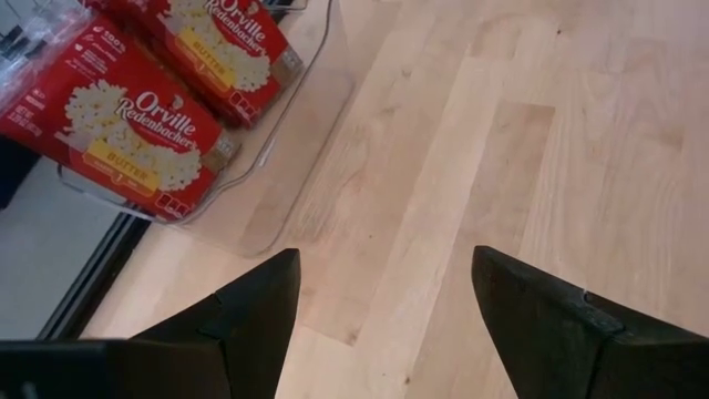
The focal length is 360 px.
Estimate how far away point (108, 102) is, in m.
0.271
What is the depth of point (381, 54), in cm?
39.7
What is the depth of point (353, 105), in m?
0.374
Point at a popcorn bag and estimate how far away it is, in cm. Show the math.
Pixel: (102, 114)
Edge pixels: (82, 173), (159, 68)
Span in pixels = √((159 − 82)² + (173 − 68)²) = 130 px
True span ≈ 10.3 cm
Distance = focal length × true span ÷ span in pixels = 360 × 10.3 ÷ 130 = 28.5 cm
